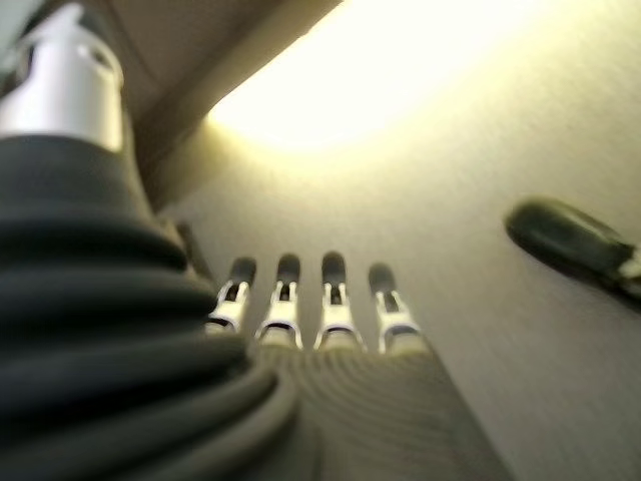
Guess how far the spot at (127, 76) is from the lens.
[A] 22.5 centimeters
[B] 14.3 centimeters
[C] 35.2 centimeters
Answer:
[C]
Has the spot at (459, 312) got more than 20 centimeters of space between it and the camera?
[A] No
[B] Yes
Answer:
[B]
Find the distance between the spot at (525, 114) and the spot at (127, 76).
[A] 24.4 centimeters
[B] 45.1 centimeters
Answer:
[B]
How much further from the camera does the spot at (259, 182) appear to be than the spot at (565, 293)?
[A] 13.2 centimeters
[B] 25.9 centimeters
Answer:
[A]
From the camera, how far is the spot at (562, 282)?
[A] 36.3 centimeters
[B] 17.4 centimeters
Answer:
[A]
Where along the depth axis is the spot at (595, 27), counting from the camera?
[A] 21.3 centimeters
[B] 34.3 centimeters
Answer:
[B]
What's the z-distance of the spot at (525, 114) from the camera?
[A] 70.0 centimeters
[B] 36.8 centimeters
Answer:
[B]
